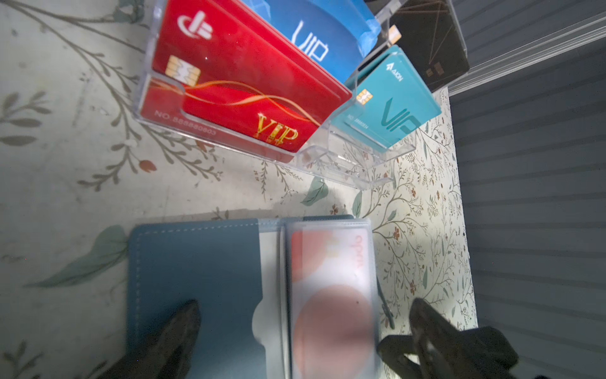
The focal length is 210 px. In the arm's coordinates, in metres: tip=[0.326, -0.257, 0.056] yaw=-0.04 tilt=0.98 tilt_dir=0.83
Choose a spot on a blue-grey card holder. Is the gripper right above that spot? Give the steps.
Blue-grey card holder: pixel (199, 261)
Spot straight below the gripper: (259, 298)
Gap right in the picture ≈ -0.033 m
Gap up in the picture ≈ 0.021 m
Picture right, in the arm's axes = (cos(yaw), sin(yaw)) = (cos(-0.04), sin(-0.04)) = (0.999, -0.040)
Picture up, in the arm's axes = (-sin(yaw), cos(yaw)) = (0.040, 0.999)
Move = gap right × picture right + gap up × picture up = -0.033 × (0.999, -0.040) + 0.021 × (0.040, 0.999) = (-0.032, 0.022) m
Target = tip + move = (0.326, -0.257) + (-0.032, 0.022) = (0.294, -0.235) m
Length of the move = √((-0.032)² + 0.022²) = 0.039 m
Lined up (within 0.02 m)? 0.039 ≥ 0.02, so no
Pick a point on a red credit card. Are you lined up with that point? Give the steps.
Red credit card: pixel (257, 88)
Spot straight below the gripper: (259, 298)
Gap right in the picture ≈ -0.026 m
Gap up in the picture ≈ 0.094 m
Picture right, in the arm's axes = (cos(yaw), sin(yaw)) = (cos(-0.04), sin(-0.04)) = (0.999, -0.040)
Picture up, in the arm's axes = (-sin(yaw), cos(yaw)) = (0.040, 0.999)
Move = gap right × picture right + gap up × picture up = -0.026 × (0.999, -0.040) + 0.094 × (0.040, 0.999) = (-0.022, 0.095) m
Target = tip + move = (0.326, -0.257) + (-0.022, 0.095) = (0.304, -0.162) m
Length of the move = √((-0.022)² + 0.095²) = 0.098 m
Lined up (within 0.02 m)? 0.098 ≥ 0.02, so no
